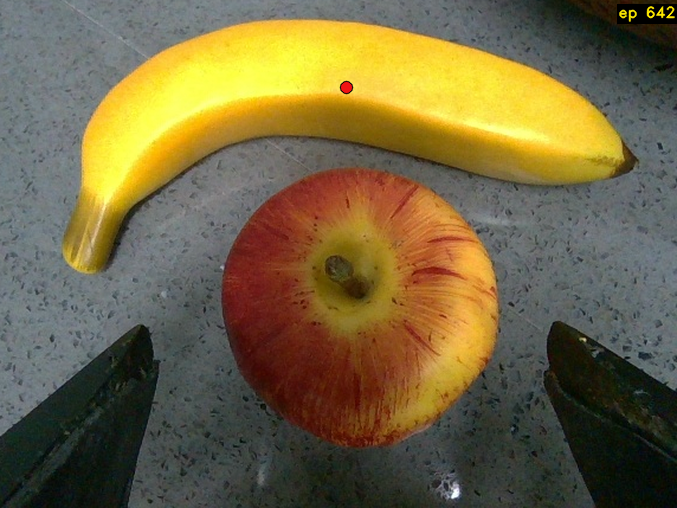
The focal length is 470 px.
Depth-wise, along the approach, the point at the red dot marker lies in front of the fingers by seventy-seven millimetres.
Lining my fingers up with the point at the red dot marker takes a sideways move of seven millimetres right.
